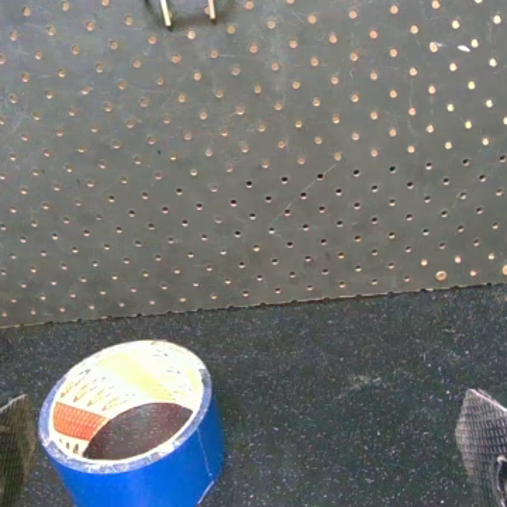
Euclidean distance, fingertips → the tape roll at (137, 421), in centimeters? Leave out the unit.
21.4
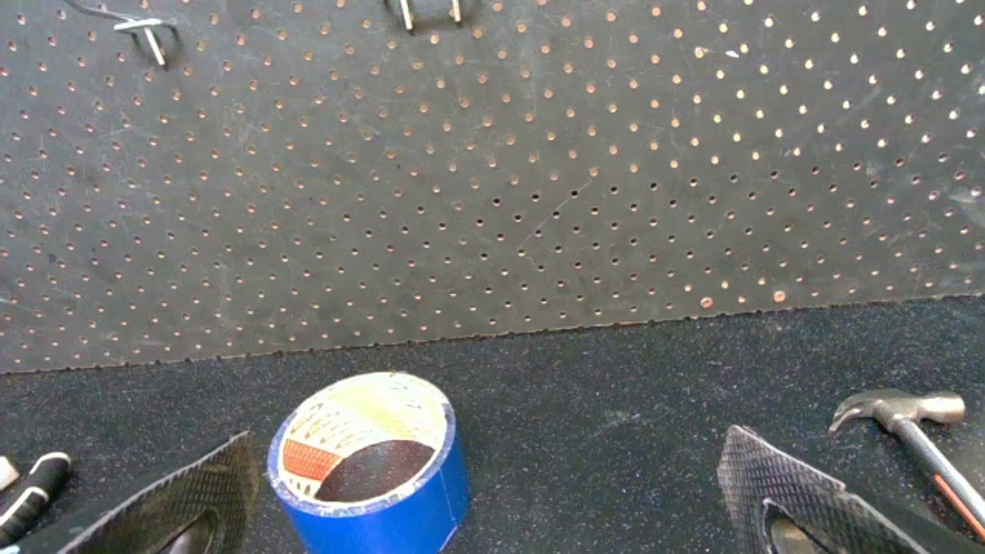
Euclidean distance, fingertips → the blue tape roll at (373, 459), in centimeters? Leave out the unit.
21.5
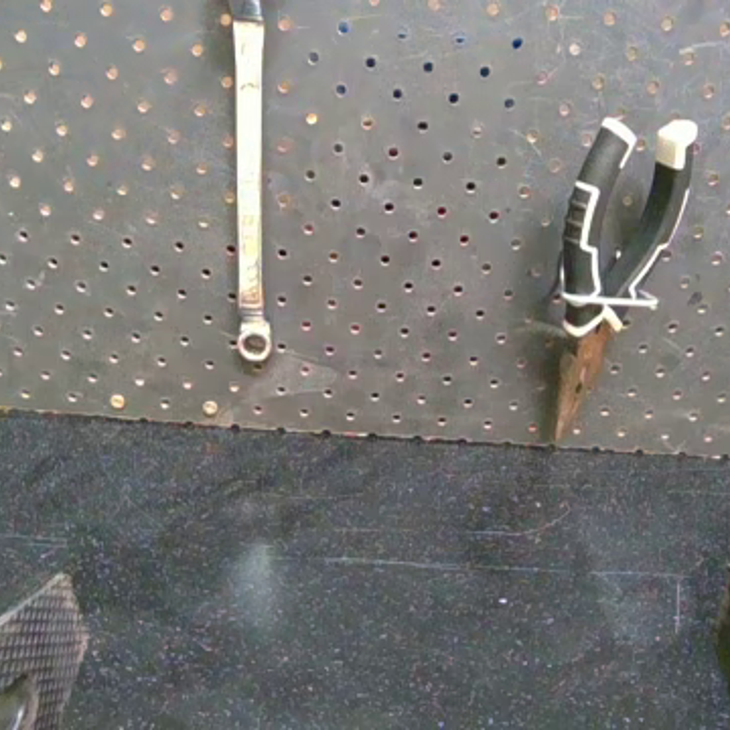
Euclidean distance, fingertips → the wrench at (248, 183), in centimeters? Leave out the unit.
25.7
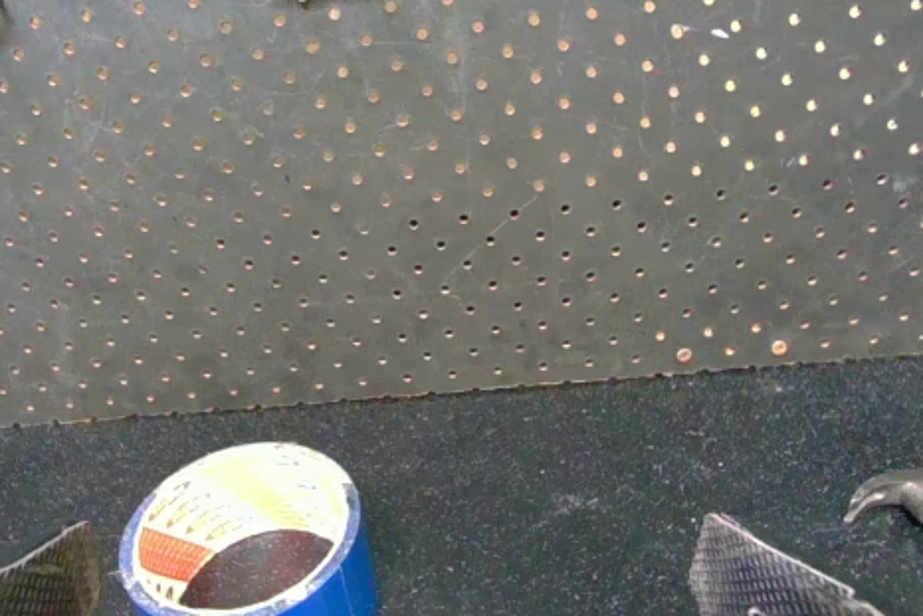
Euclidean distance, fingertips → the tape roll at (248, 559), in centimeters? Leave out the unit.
21.3
